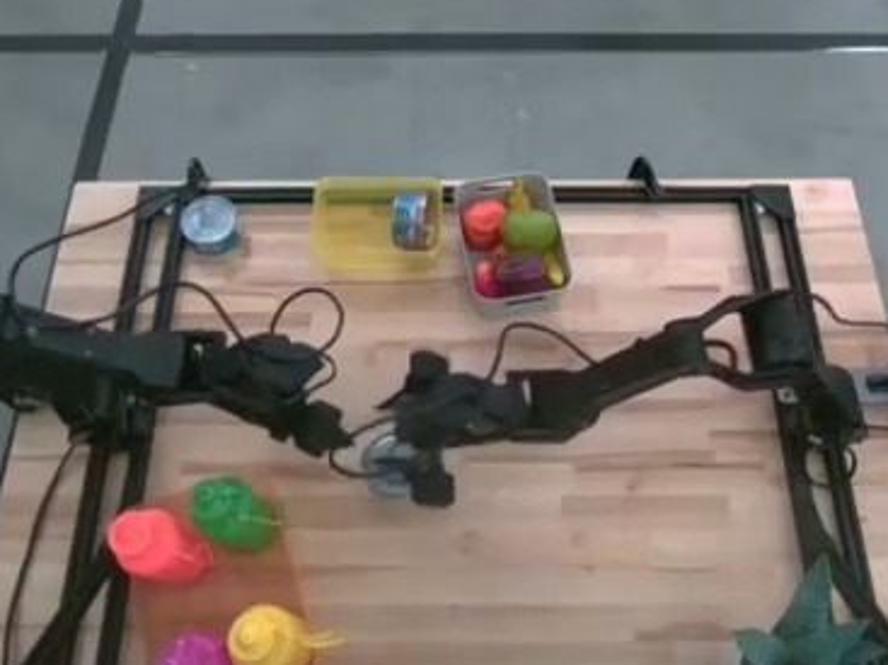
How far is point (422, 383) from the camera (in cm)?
95.0
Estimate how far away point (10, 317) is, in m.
0.718
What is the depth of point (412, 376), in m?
0.950
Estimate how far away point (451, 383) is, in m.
0.838
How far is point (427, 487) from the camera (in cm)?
90.1
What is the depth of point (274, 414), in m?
0.906
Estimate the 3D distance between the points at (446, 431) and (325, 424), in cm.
14.0
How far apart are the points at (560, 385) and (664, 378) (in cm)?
12.3
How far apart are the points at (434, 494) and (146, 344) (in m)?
0.364
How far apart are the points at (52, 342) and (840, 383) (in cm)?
84.8
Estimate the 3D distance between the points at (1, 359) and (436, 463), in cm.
48.8
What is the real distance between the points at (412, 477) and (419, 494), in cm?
2.2
